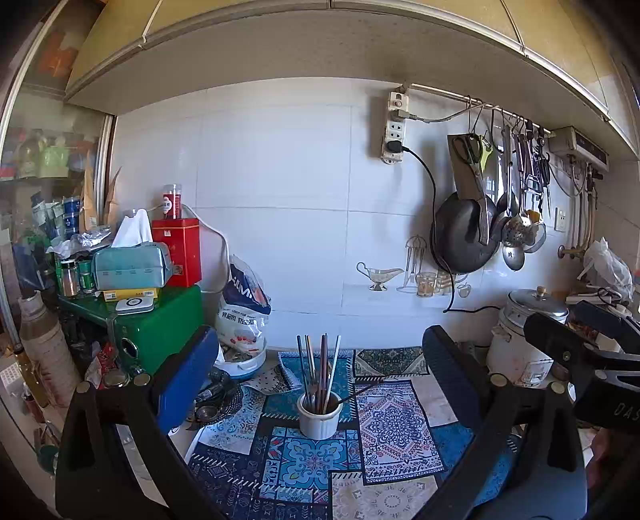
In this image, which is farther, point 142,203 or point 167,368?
point 142,203

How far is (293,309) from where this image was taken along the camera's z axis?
698mm

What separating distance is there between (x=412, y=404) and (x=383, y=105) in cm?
80.7

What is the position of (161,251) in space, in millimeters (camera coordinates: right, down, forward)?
(-376, -16, 490)

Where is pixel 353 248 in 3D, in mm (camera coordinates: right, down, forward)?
(88, -26, 654)

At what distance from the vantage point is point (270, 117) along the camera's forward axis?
58.7 cm

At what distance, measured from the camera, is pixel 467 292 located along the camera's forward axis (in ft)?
2.183

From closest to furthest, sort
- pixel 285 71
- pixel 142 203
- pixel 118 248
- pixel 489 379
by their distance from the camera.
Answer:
pixel 489 379 → pixel 118 248 → pixel 285 71 → pixel 142 203

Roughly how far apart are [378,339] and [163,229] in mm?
704

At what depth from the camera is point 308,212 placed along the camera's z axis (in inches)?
25.16

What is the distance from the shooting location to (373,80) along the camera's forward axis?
543 millimetres

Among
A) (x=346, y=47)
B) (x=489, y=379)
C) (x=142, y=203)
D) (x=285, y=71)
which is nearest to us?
(x=489, y=379)

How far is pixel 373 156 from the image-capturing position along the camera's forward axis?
0.599 m

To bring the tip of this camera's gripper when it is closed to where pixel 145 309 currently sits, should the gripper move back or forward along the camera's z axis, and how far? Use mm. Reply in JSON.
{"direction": "forward", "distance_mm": 300}

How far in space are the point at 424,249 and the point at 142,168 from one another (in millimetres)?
929

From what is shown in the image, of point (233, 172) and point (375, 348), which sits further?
point (375, 348)

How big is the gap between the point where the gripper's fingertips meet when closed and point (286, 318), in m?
0.601

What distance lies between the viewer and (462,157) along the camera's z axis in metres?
0.514

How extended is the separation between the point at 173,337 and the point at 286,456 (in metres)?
0.378

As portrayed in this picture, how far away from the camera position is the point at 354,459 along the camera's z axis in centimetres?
37.5

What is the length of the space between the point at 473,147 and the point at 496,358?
611 mm

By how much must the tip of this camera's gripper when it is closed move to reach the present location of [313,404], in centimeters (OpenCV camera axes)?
(-1.5, 28.0, 33.1)

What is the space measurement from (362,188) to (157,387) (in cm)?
62.2

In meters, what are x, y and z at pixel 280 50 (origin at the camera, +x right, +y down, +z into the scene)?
(-0.092, -0.475, 0.407)

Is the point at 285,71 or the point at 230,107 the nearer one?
the point at 285,71

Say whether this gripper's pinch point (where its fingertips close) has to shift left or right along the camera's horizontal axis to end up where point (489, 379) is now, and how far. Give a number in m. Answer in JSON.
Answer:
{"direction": "right", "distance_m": 0.062}

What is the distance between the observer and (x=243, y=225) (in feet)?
2.141
